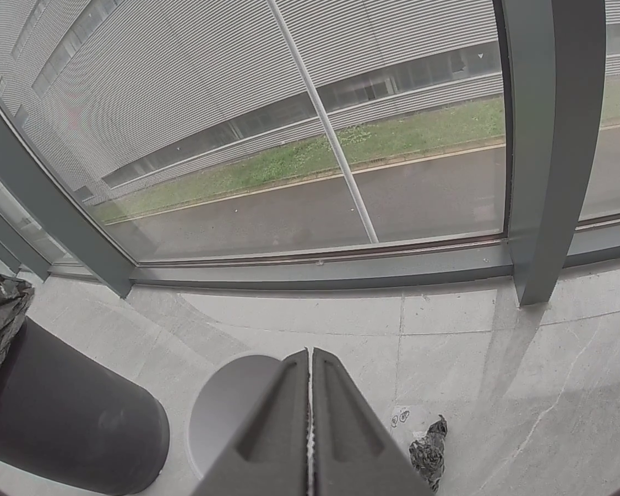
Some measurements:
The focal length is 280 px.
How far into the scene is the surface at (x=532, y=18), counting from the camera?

The surface at (x=532, y=18) is at a depth of 7.9 inches.

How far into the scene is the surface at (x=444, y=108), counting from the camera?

The surface at (x=444, y=108) is at a depth of 16.4 inches.

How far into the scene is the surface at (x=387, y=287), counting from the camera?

The surface at (x=387, y=287) is at a depth of 27.2 inches.

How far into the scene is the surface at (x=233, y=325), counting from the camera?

The surface at (x=233, y=325) is at a depth of 32.0 inches.

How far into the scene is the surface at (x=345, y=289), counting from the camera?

The surface at (x=345, y=289) is at a depth of 29.1 inches.

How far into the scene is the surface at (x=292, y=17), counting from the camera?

The surface at (x=292, y=17) is at a depth of 13.8 inches.

